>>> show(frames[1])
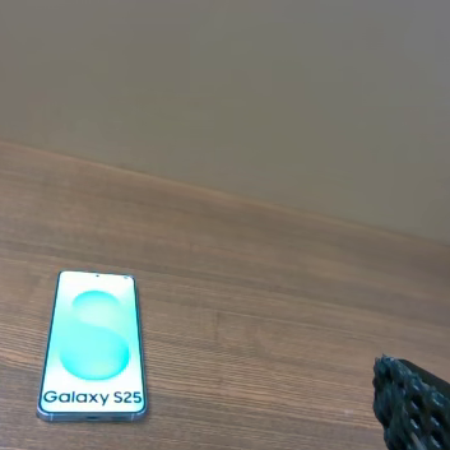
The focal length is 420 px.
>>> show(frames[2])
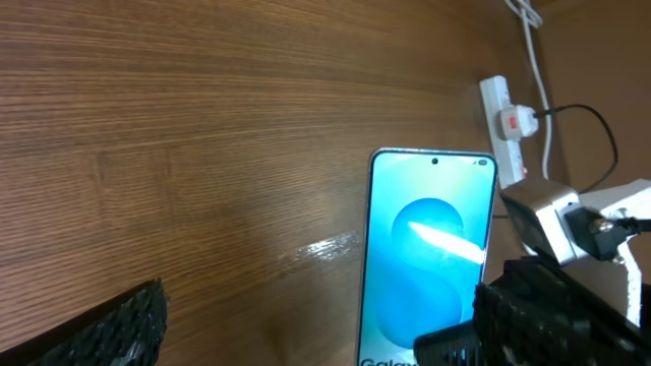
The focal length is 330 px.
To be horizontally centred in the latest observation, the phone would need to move left.
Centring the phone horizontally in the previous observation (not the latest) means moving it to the right.
